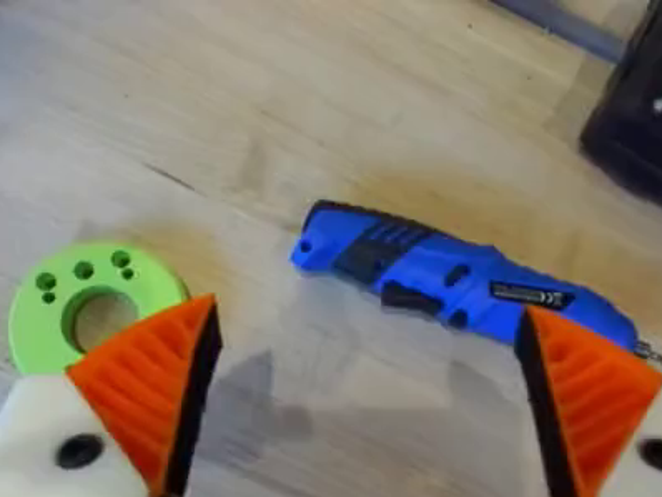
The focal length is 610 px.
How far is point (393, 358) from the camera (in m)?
0.362
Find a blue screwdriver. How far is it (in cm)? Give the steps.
Location: (463, 286)
Edge pixels: (301, 231), (640, 342)
Apparent size = sqrt((640 - 301)^2 + (342 - 231)^2) = 357 px
Real size ≈ 19.2 cm
Depth = focal length * real size / apparent size = 610 * 19.2 / 357 = 32.8 cm
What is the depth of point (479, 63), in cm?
42.1
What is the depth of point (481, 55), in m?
0.423
